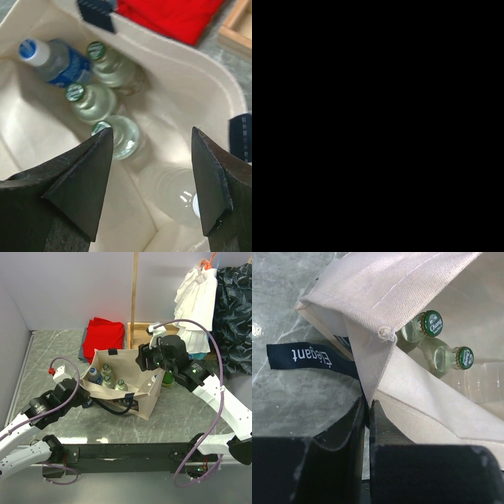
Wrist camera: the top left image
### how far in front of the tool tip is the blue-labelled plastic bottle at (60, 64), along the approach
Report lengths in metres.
0.162 metres

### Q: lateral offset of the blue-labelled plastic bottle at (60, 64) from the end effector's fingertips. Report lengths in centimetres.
12.8 centimetres to the left

